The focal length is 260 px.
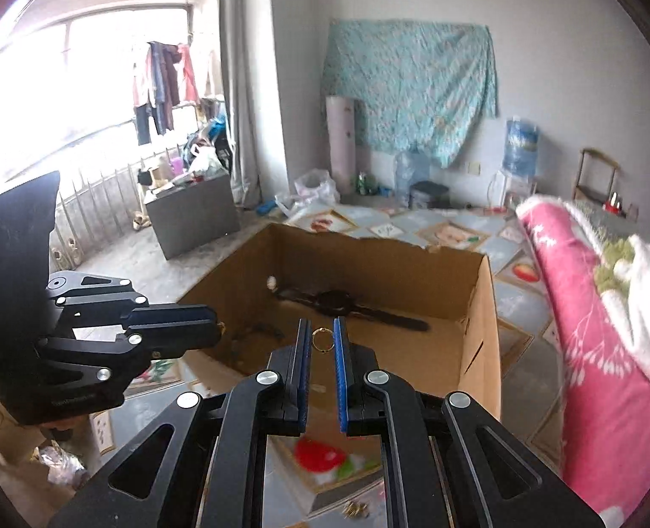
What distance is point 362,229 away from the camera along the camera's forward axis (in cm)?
58.3

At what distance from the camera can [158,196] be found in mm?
1241

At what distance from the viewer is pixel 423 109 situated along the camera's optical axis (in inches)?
62.34

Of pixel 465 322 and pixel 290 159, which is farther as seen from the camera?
pixel 290 159

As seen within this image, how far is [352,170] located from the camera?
1.943 meters

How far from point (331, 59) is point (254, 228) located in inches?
58.79

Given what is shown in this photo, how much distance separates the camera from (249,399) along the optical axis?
2.58 inches

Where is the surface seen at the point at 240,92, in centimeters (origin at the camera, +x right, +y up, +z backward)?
(-56.5, 114.9, -141.5)

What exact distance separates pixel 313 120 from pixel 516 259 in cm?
183.5

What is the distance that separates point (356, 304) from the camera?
37.4 cm

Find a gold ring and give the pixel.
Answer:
(322, 340)

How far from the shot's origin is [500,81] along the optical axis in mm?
1196

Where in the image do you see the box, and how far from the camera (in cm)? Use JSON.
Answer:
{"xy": [481, 325], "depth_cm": 22.4}

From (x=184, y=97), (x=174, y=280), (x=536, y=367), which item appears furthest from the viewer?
(x=184, y=97)

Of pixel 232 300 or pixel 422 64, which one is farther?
pixel 422 64

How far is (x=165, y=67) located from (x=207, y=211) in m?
1.273

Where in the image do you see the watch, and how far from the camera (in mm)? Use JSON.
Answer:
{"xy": [336, 301], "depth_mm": 370}

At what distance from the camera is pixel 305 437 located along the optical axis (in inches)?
8.67

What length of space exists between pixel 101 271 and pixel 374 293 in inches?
77.39

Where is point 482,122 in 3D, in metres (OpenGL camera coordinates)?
(1.142, 1.027, -1.449)
